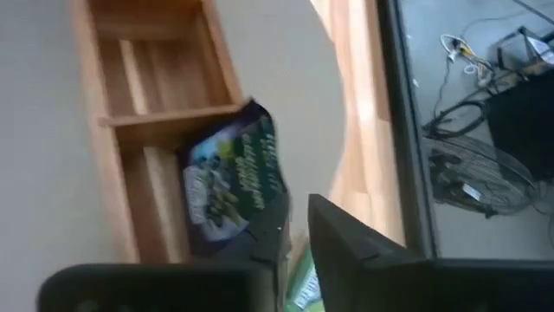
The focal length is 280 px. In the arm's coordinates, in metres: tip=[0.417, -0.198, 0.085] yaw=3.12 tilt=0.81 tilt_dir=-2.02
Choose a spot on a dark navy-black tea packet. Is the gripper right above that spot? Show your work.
Dark navy-black tea packet: at (231, 181)
Going straight down, the gripper lands at: (235, 230)
Offset right in the image ≈ -0.019 m
Offset up in the image ≈ 0.017 m
Image right, in the arm's axes = (cos(yaw), sin(yaw)) = (cos(3.12), sin(3.12)) = (-1.000, 0.022)
Image up, in the arm's axes = (-sin(yaw), cos(yaw)) = (-0.022, -1.000)
Move = offset right * image right + offset up * image up = -0.019 * (-1.000, 0.022) + 0.017 * (-0.022, -1.000) = (0.019, -0.017) m
Goal = tip + move = (0.417, -0.198) + (0.019, -0.017) = (0.436, -0.215) m
Length of the move = sqrt(0.019^2 + (-0.017)^2) = 0.025 m
Lined up (within 0.02 m)? 0.025 >= 0.02, so no
